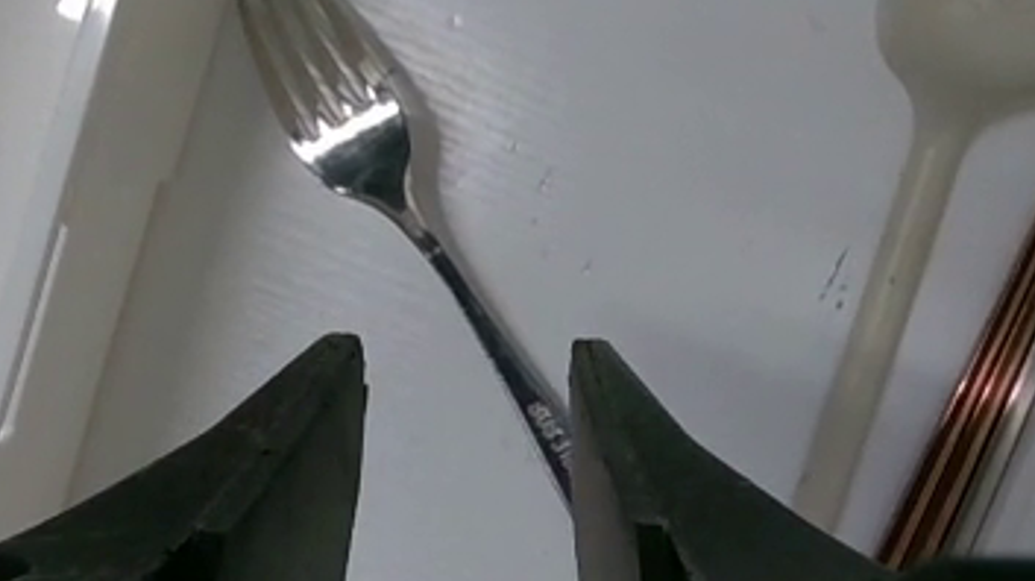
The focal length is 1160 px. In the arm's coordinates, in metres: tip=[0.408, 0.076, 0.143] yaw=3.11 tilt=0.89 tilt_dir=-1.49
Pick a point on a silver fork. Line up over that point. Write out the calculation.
Silver fork: at (326, 74)
Going straight down, the gripper lands at: (558, 299)
Error right in the image ≈ -0.055 m
Error up in the image ≈ 0.053 m
Image right, in the arm's axes = (cos(yaw), sin(yaw)) = (cos(3.11), sin(3.11)) = (-1.000, 0.032)
Image up, in the arm's axes = (-sin(yaw), cos(yaw)) = (-0.032, -1.000)
Move = error right × image right + error up × image up = -0.055 × (-1.000, 0.032) + 0.053 × (-0.032, -1.000) = (0.053, -0.055) m
Goal = tip + move = (0.408, 0.076) + (0.053, -0.055) = (0.461, 0.021) m
Length of the move = √(0.053² + (-0.055)²) = 0.076 m
Lined up before moving (within 0.02 m)? 0.076 ≥ 0.02, so no
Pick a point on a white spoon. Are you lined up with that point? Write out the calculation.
White spoon: at (992, 4)
Going straight down, the gripper lands at: (558, 299)
Error right in the image ≈ 0.092 m
Error up in the image ≈ 0.064 m
Image right, in the arm's axes = (cos(yaw), sin(yaw)) = (cos(3.11), sin(3.11)) = (-1.000, 0.032)
Image up, in the arm's axes = (-sin(yaw), cos(yaw)) = (-0.032, -1.000)
Move = error right × image right + error up × image up = 0.092 × (-1.000, 0.032) + 0.064 × (-0.032, -1.000) = (-0.094, -0.061) m
Goal = tip + move = (0.408, 0.076) + (-0.094, -0.061) = (0.314, 0.015) m
Length of the move = √((-0.094)² + (-0.061)²) = 0.112 m
Lined up (within 0.02 m)? 0.112 ≥ 0.02, so no
